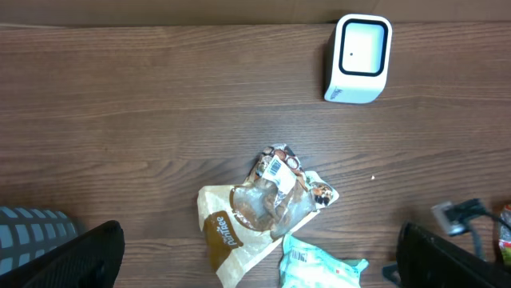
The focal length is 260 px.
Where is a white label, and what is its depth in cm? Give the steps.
Position in the image: (279, 174)
Endpoints: (268, 166), (294, 185)
Apparent span = sqrt((294 - 268)**2 + (185 - 166)**2) = 32 px
Physical span ~ 4.9 cm
Distance = focal length * physical span / apparent span = 260 * 4.9 / 32 = 39.8 cm
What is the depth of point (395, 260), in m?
0.080
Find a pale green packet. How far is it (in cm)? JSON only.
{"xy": [311, 269], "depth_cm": 37.8}
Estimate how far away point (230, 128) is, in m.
0.447
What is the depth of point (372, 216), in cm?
42.5
